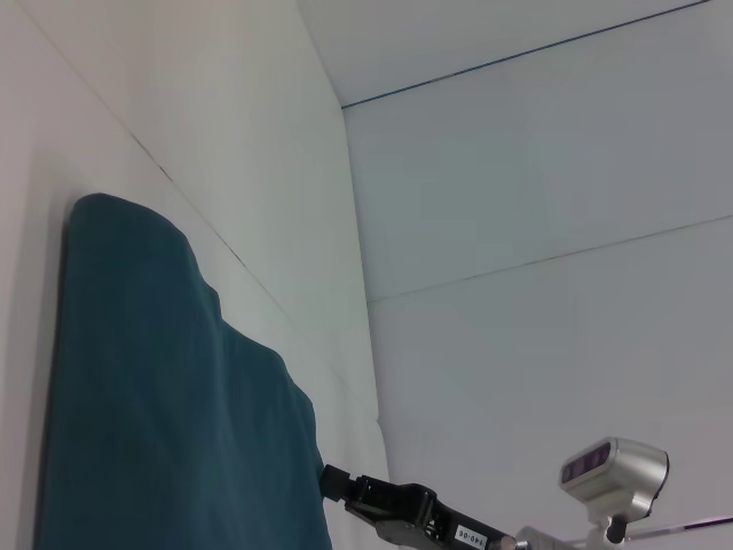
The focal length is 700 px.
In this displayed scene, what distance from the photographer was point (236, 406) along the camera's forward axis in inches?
18.66

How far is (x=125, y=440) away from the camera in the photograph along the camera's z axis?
29.1cm

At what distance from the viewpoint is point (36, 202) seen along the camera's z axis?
0.322 meters

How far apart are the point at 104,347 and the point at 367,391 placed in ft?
2.060

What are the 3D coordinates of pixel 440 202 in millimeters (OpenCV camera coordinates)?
(127, -121, 1089)

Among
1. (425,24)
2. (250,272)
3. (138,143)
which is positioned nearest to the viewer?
(138,143)

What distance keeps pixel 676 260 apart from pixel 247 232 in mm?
611

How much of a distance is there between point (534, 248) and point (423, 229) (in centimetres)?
17.2

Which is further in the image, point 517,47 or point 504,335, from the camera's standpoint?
point 517,47

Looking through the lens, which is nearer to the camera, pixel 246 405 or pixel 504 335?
pixel 246 405

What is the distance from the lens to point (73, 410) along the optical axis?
294mm

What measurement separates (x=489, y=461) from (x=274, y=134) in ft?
1.584

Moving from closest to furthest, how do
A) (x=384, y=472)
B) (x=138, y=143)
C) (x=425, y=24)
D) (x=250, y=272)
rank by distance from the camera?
(x=138, y=143) < (x=250, y=272) < (x=384, y=472) < (x=425, y=24)

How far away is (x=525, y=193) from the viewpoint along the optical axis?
104.7cm

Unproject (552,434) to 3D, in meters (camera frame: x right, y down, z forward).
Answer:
(0.242, 0.194, 0.877)

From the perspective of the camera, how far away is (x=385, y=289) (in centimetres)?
104.9

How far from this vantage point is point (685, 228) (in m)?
0.947

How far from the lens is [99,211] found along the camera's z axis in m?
0.343

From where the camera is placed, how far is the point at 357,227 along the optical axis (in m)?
1.115

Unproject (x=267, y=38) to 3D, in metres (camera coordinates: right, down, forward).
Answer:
(-0.108, -0.285, 0.829)

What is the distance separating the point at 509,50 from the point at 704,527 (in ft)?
2.527

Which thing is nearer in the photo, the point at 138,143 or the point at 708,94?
the point at 138,143

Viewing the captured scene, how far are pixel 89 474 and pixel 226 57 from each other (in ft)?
1.549
